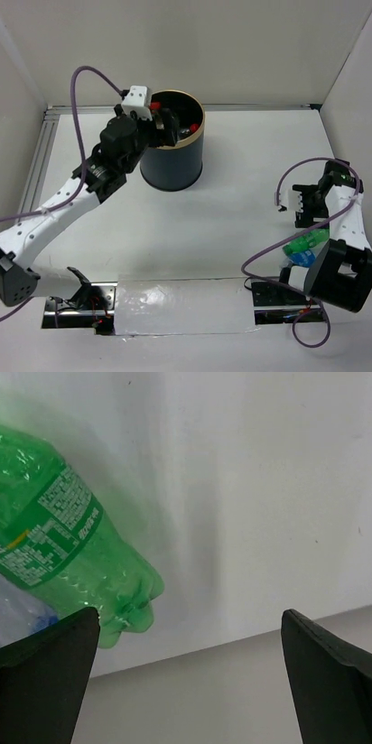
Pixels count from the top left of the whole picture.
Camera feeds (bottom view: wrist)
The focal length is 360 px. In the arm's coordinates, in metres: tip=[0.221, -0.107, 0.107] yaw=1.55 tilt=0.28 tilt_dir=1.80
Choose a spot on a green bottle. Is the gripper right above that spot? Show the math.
Green bottle: at (42, 528)
Where the gripper would land: (150, 492)
Gap right in the image ≈ -0.053 m
Gap up in the image ≈ 0.022 m, ignoring height (the point only appears below the landing spot because of the viewpoint)
Image right, in the arm's axes = (cos(yaw), sin(yaw)) = (cos(1.55), sin(1.55)) = (0.021, 1.000)
Image up, in the arm's axes = (-sin(yaw), cos(yaw)) = (-1.000, 0.021)
Move = gap right × image right + gap up × image up = -0.053 × (0.021, 1.000) + 0.022 × (-1.000, 0.021) = (-0.023, -0.053) m
Goal = tip + move = (0.221, -0.107) + (-0.023, -0.053) = (0.198, -0.160) m
Length of the move = √((-0.023)² + (-0.053)²) = 0.058 m
Lined up (within 0.02 m)? 0.058 ≥ 0.02, so no
